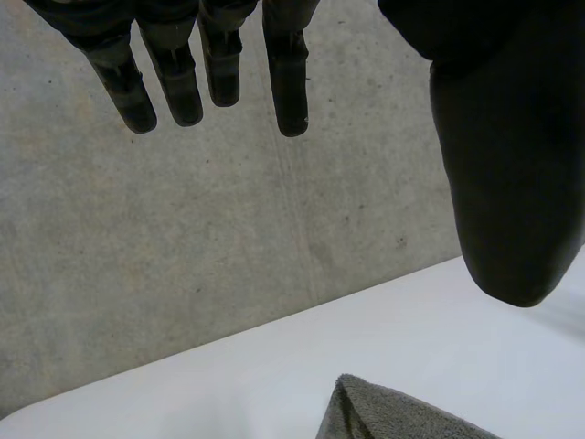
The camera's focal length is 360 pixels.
[request] How far from the camera would you say the point at (119, 299) is?
[reply] Approximately 60.4 centimeters.
[request] Give me the range from the camera to the point at (142, 221).
[reply] Approximately 60.1 centimeters.
[request] What depth would a depth sensor at the camera report for the point at (429, 134)?
[reply] Approximately 74.3 centimeters.
[request] Can you tell me which is farther away, the point at (560, 341) or the point at (216, 262)?
[reply] The point at (216, 262).
[request] Roughly how far is the point at (142, 221) from the point at (560, 341) in the actual scene?
[reply] Approximately 62.6 centimeters.
[request] distance from the point at (216, 262) to the point at (119, 299)?
[reply] Approximately 17.2 centimeters.
[request] Is distance camera to the point at (154, 265) smaller than 100 centimeters? Write 1 for yes and 0 for no.
[reply] 1
[request] what is distance of the point at (327, 242) to the camera
[reply] Approximately 70.5 centimeters.
